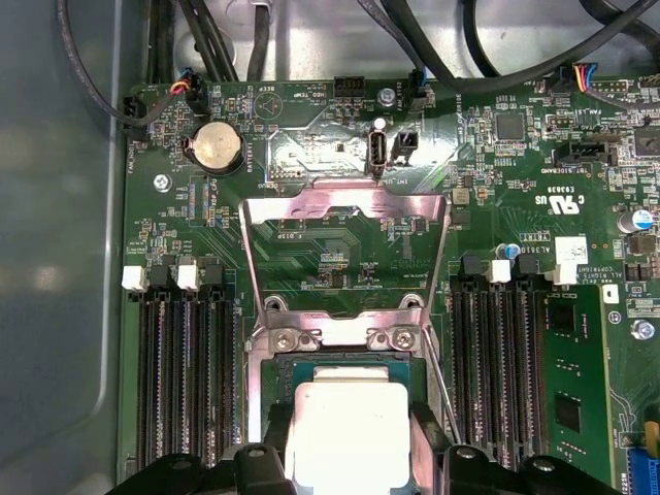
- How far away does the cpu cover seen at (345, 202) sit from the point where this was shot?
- 0.169 m
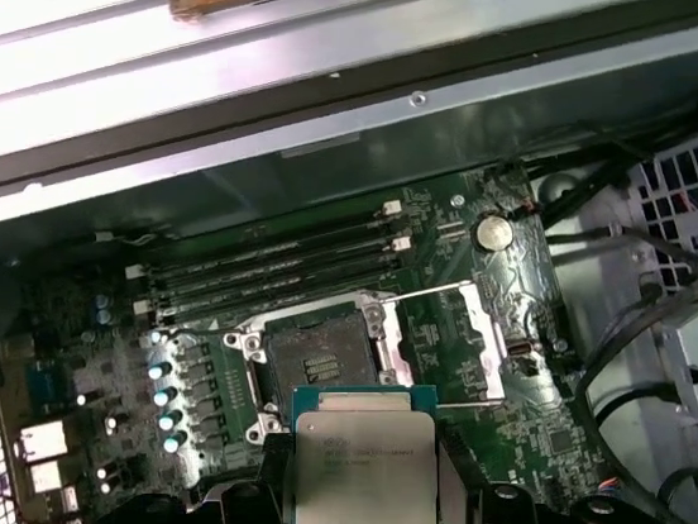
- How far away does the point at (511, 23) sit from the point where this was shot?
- 0.317 m
